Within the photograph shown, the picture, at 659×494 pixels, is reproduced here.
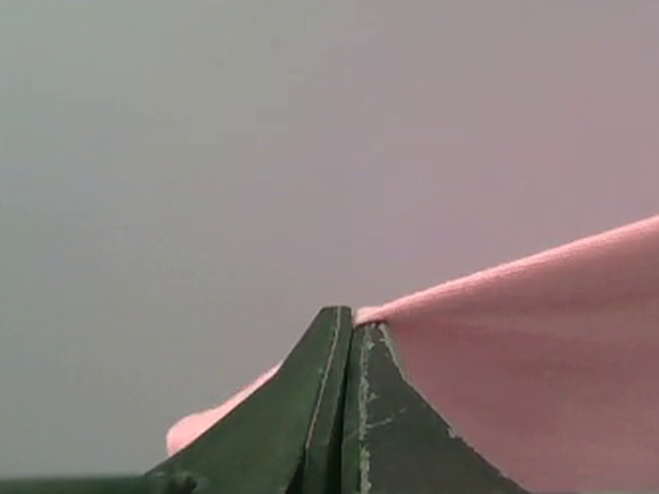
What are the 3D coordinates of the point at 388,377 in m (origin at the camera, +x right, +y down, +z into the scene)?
(0.008, 0.018, 0.108)

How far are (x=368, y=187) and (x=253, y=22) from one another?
92 millimetres

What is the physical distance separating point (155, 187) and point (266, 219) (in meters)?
0.058

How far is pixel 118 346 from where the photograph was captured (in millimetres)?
426

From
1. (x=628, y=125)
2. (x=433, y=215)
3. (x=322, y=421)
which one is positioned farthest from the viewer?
(x=433, y=215)

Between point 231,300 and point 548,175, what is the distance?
17.1 centimetres

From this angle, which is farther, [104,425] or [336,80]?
[104,425]

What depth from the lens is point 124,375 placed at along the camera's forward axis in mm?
432

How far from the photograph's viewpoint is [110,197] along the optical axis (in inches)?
15.68

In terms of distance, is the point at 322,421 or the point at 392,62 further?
the point at 392,62

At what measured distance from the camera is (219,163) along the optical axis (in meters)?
0.379

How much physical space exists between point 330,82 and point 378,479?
0.964ft

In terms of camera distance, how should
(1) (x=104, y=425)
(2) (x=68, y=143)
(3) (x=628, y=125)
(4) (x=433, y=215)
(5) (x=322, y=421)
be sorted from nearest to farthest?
1. (5) (x=322, y=421)
2. (3) (x=628, y=125)
3. (4) (x=433, y=215)
4. (2) (x=68, y=143)
5. (1) (x=104, y=425)

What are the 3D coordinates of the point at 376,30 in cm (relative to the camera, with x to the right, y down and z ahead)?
(2.1, -9.6, 34.0)

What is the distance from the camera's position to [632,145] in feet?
1.085

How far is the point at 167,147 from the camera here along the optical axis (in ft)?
1.254

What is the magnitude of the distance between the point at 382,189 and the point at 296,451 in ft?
0.935

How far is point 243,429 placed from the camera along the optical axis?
3.62 inches

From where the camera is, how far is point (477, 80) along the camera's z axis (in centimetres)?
33.6

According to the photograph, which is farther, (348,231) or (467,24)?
(348,231)

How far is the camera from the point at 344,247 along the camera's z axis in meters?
0.378

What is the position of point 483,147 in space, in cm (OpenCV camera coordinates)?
(7.0, -4.5, 34.6)

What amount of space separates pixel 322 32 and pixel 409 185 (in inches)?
3.17
